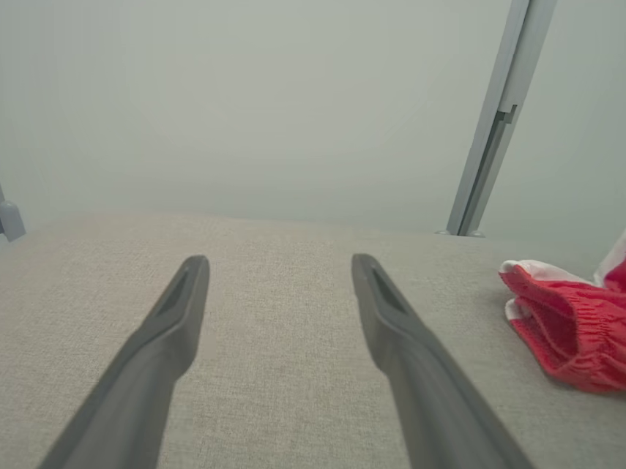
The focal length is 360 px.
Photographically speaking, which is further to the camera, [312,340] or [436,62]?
[436,62]

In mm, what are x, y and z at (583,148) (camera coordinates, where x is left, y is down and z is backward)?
(-516, -163, -709)

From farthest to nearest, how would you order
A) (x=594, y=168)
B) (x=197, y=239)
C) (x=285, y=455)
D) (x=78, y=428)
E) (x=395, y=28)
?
1. (x=594, y=168)
2. (x=395, y=28)
3. (x=197, y=239)
4. (x=285, y=455)
5. (x=78, y=428)

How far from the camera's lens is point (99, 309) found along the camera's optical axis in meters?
0.276

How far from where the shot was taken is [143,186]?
2.338 ft

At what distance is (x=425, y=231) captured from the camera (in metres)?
0.786

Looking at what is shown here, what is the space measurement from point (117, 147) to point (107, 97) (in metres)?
0.092

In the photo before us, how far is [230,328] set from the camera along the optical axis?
268 millimetres

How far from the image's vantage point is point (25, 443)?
7.11 inches

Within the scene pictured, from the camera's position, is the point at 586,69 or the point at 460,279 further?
the point at 586,69

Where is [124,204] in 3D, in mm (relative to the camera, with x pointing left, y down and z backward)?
(394, -63, -729)

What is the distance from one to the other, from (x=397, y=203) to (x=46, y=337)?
0.640m

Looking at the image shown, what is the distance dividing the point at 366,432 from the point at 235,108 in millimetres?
591

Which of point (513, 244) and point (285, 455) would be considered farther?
point (513, 244)

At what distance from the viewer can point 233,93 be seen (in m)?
0.642

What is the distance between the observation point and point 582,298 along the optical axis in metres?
0.253

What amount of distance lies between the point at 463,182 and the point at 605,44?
31.7cm

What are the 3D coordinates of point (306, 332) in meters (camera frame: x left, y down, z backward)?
(0.005, 0.075, -0.273)

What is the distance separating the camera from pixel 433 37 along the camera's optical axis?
0.618 m

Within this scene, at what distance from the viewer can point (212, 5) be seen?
57.9cm

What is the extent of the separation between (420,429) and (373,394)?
18.1 centimetres

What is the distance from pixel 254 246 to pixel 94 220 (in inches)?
8.43

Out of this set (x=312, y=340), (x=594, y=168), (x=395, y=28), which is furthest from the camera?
(x=594, y=168)
